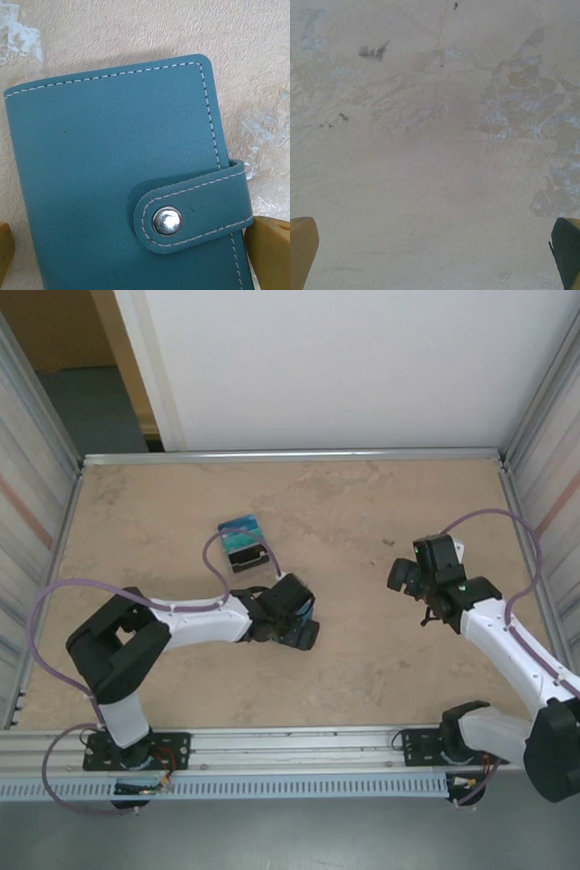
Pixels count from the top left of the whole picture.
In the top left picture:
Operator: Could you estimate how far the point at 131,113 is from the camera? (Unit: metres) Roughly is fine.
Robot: 0.08 meters
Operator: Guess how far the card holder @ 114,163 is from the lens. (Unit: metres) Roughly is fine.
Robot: 0.07 meters
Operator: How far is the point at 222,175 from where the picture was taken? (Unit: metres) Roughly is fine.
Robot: 0.08 meters
